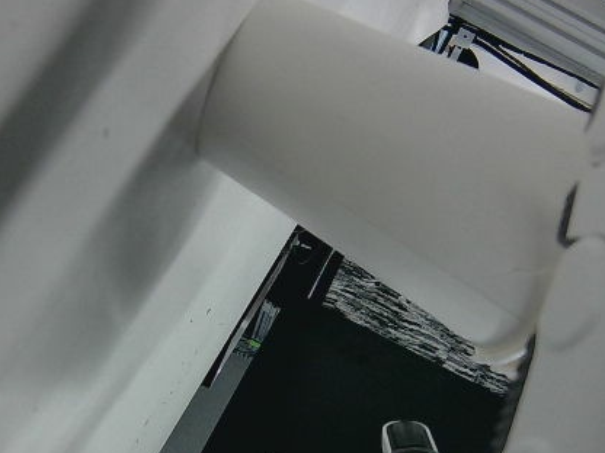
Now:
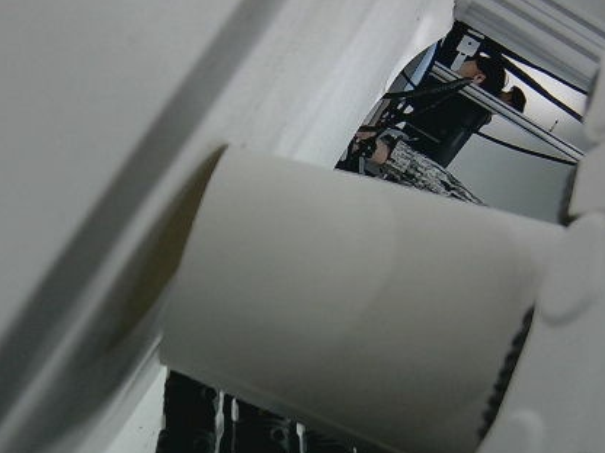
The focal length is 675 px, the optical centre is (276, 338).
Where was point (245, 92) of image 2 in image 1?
out of view
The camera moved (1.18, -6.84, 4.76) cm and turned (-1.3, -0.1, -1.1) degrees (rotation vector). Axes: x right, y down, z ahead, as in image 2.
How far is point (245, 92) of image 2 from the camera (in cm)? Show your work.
Match in image 1: out of view, so can't triangulate
Depth ≈ 12.1 cm
